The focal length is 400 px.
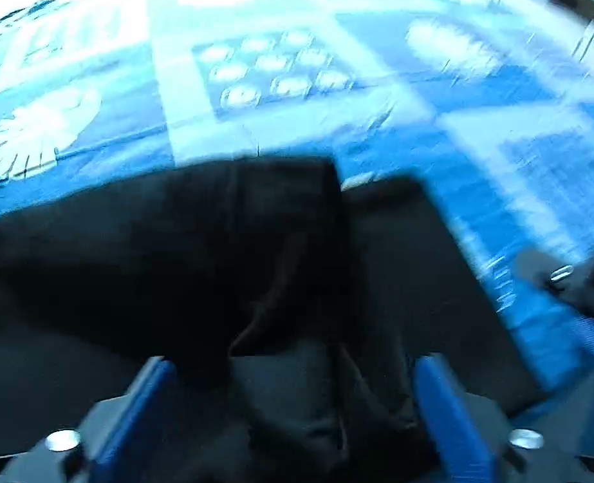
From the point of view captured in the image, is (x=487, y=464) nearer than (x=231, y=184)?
Yes

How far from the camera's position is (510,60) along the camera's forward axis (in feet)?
1.403

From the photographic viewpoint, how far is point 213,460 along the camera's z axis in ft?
0.503

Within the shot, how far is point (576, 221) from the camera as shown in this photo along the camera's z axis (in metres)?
0.270

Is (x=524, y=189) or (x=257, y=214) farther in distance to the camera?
(x=524, y=189)

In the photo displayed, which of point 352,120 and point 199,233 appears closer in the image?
point 199,233

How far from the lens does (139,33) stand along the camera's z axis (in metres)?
0.412

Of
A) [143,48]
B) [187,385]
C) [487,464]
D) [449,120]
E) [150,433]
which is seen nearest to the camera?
[487,464]

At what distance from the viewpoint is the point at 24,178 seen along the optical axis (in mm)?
261

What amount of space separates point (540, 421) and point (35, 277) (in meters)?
0.277

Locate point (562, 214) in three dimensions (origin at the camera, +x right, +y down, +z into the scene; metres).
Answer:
(0.217, -0.024, 0.273)

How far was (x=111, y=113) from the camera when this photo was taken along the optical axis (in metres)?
0.311

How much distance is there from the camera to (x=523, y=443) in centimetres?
6.6

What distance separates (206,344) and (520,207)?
24.7 cm

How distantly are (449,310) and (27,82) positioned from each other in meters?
0.473

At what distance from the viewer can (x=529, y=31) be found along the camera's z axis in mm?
524

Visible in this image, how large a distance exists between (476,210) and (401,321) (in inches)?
4.98

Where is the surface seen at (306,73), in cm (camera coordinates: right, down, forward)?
(0.9, -16.0, 35.4)

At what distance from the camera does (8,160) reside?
272 mm

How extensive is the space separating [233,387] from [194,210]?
0.260ft

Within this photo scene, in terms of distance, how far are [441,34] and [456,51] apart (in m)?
0.047

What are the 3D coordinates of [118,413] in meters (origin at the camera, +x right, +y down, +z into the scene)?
(-0.041, 0.039, 0.079)

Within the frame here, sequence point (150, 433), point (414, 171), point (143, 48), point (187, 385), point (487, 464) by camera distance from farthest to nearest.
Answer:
point (143, 48)
point (414, 171)
point (187, 385)
point (150, 433)
point (487, 464)
